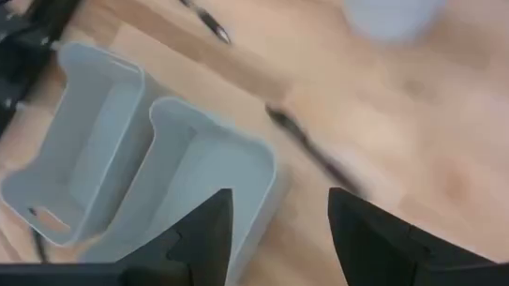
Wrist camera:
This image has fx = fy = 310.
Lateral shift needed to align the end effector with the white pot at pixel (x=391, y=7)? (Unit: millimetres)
Approximately 108 mm to the right.
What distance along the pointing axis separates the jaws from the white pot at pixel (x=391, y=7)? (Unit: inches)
It's 7.3 in.
